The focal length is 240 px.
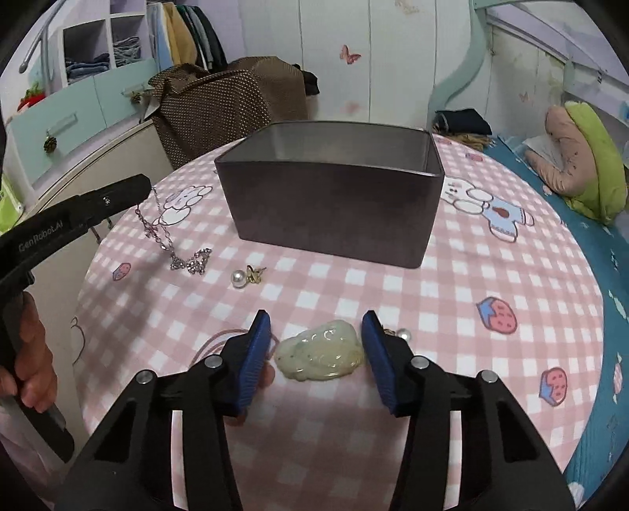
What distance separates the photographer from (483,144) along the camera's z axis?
3.361 feet

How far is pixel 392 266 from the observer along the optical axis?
157 millimetres

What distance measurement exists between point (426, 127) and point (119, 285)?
65.10 inches

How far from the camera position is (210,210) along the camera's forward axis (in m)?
0.23

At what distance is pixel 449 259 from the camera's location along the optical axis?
0.16m

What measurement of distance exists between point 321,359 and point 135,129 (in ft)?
3.21

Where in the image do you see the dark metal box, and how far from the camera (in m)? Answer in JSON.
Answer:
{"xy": [334, 197], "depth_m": 0.135}

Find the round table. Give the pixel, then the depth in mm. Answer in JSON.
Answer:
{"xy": [511, 275], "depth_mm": 137}

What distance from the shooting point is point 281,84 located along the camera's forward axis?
29.86 inches

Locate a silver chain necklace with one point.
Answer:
(196, 263)

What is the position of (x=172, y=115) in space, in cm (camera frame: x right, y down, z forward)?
(-54.5, -53.9, 70.0)

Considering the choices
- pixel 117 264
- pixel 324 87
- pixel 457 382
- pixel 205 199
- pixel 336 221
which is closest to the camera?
pixel 457 382

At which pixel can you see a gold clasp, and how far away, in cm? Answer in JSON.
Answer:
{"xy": [251, 276], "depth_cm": 15.8}

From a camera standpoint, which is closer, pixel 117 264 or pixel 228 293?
pixel 228 293

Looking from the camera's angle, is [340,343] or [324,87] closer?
[340,343]

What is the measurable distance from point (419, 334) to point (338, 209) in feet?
0.28

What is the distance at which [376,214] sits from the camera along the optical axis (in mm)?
133

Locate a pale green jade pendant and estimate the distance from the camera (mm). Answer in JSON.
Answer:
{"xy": [320, 352], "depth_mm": 111}

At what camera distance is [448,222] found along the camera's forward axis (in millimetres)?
185

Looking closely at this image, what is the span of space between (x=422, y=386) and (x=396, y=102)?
61.99 inches

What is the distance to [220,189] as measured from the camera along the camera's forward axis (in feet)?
0.84

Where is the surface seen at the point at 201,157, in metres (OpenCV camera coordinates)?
(-0.193, -0.167, 0.357)
